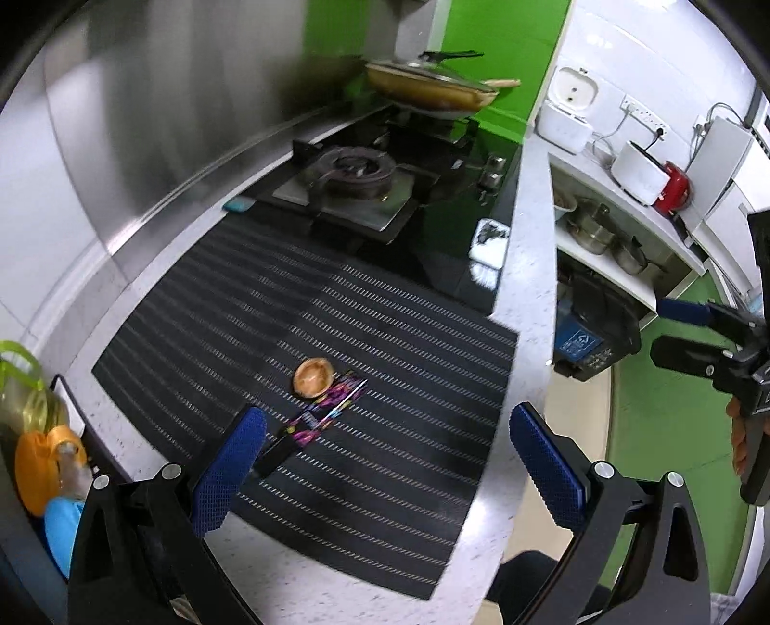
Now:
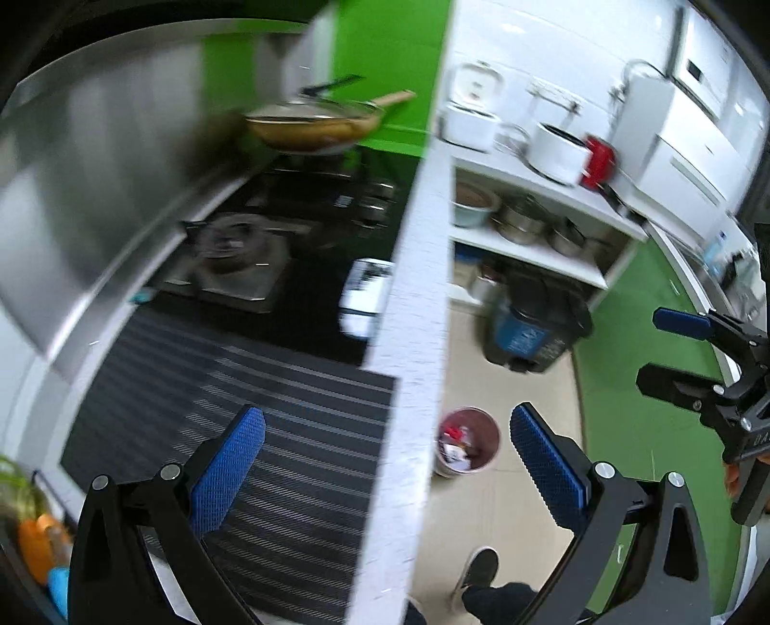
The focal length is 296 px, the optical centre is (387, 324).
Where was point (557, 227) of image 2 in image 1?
[624, 243]
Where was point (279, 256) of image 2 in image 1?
[405, 194]
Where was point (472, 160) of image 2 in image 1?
[563, 159]
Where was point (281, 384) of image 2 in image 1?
[403, 315]
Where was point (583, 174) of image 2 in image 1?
[659, 198]
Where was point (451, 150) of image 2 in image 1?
[543, 145]
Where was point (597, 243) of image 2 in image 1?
[656, 267]
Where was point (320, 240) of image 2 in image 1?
[438, 191]
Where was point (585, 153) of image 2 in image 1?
[664, 178]
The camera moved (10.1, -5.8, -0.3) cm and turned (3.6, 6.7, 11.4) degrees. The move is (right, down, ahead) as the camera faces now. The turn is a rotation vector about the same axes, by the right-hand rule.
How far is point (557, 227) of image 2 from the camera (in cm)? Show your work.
Same point in image 1: (624, 243)
Lens distortion: too large to triangulate
Depth ~ 114.9 cm
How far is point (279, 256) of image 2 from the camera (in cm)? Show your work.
Same point in image 1: (405, 194)
Lens distortion: too large to triangulate
Depth ~ 42.8 cm
